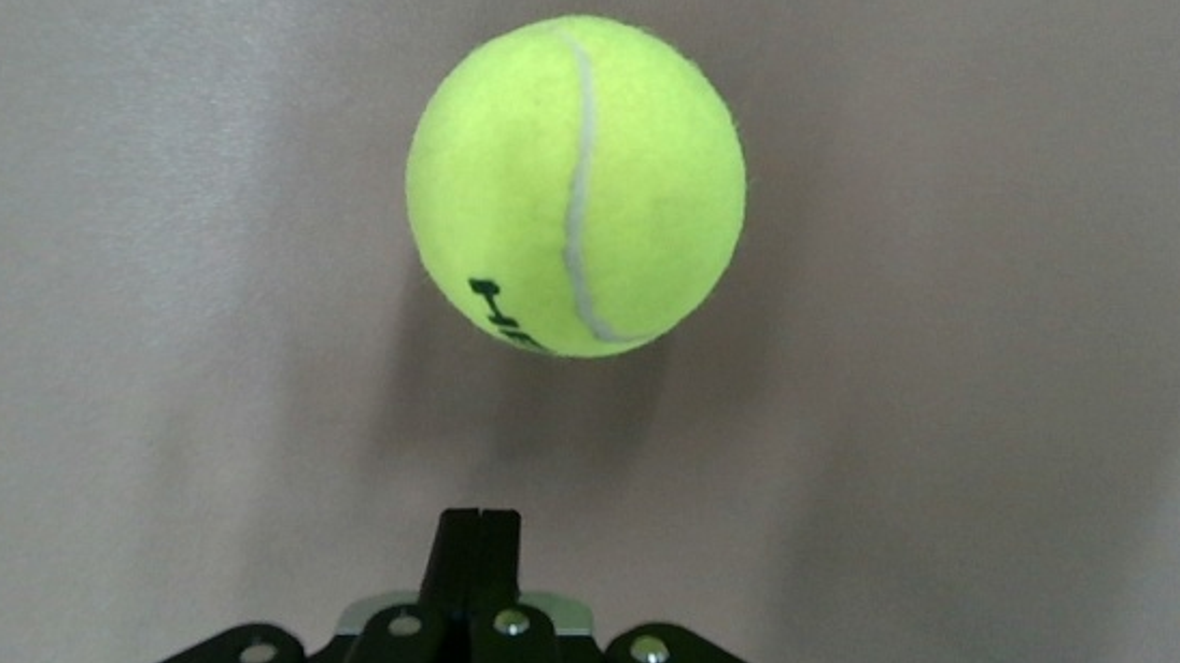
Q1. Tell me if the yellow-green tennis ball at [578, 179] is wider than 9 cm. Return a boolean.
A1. false

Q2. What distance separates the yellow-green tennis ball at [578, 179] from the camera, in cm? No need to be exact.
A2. 12 cm

